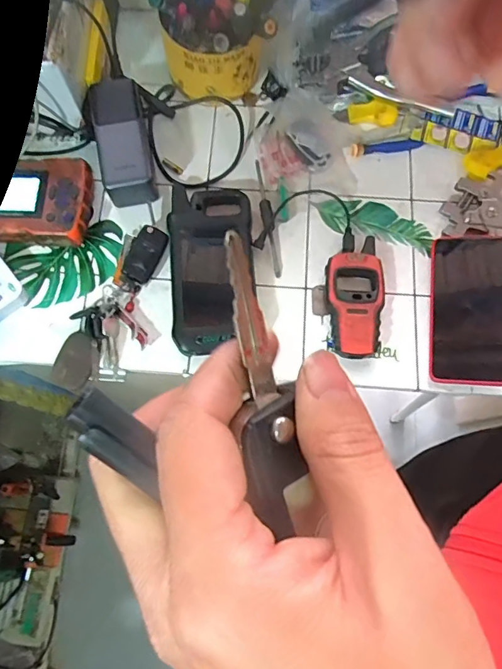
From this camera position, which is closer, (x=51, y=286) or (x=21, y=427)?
(x=51, y=286)

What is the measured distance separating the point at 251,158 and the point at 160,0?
0.594ft

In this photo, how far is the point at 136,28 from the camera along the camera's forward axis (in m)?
0.595

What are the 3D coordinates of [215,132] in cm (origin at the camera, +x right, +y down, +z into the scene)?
(-4.2, -24.1, 56.2)

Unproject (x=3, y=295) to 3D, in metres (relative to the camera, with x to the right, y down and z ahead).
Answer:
(-0.253, -0.040, 0.480)

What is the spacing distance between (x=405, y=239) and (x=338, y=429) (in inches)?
18.25

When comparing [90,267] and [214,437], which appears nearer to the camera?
[214,437]

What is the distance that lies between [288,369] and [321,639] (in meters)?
0.403

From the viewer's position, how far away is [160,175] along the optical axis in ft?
1.772

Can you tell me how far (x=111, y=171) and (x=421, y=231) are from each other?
344 millimetres

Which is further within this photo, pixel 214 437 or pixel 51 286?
pixel 51 286

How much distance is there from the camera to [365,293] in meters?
0.487

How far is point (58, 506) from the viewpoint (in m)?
1.030

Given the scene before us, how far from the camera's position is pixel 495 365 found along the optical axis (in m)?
0.644

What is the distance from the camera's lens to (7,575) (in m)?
0.931

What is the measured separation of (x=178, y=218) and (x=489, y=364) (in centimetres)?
46.0

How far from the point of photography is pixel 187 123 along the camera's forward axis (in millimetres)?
558

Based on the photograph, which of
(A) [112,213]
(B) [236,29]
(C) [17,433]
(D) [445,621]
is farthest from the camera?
(C) [17,433]

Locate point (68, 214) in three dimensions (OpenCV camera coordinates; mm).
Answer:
(-193, -127, 496)

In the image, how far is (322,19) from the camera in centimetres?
55.4

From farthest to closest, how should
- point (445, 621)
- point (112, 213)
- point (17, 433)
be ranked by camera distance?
1. point (17, 433)
2. point (112, 213)
3. point (445, 621)

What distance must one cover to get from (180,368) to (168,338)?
0.034m

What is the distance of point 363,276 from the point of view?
50.2cm
